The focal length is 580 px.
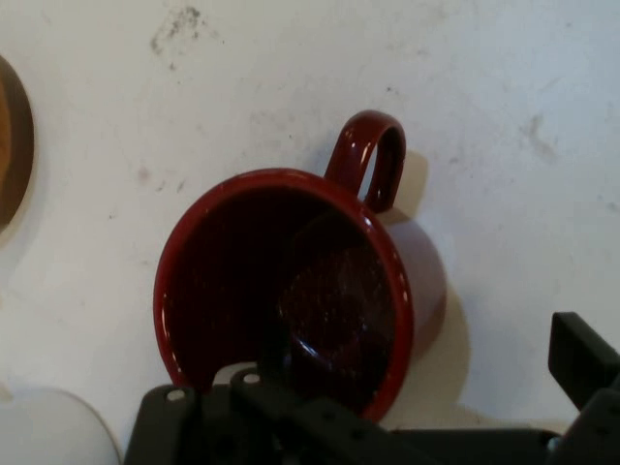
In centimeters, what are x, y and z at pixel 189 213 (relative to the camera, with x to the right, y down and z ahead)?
(-4.4, -0.7, 21.0)

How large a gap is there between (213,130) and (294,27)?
0.219 ft

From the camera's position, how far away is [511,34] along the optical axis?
0.248m

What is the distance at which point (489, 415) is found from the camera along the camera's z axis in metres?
0.255

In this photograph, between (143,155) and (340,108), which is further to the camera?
(143,155)

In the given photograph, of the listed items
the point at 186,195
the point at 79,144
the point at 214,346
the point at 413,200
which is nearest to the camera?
the point at 214,346

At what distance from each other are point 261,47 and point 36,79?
0.155 meters

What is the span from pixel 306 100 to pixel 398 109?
0.047m

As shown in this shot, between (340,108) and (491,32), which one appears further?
(340,108)

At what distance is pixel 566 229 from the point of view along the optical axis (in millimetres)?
241

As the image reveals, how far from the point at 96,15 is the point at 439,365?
27.0 centimetres

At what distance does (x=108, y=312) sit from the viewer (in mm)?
340

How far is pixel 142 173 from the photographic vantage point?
32.8 centimetres

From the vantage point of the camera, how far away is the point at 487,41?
0.252 m

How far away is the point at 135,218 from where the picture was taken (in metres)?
0.331

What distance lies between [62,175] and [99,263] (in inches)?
2.32

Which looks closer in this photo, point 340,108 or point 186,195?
point 340,108

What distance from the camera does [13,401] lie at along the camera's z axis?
1.108ft

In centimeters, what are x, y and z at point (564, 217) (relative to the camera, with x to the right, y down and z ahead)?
(10.4, -0.6, 24.1)

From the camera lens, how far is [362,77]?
275 millimetres

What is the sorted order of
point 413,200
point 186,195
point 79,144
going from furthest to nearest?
point 79,144 > point 186,195 > point 413,200

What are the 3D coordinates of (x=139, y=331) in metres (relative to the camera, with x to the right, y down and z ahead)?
(-0.097, 0.056, 0.331)

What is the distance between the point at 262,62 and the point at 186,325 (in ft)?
0.469
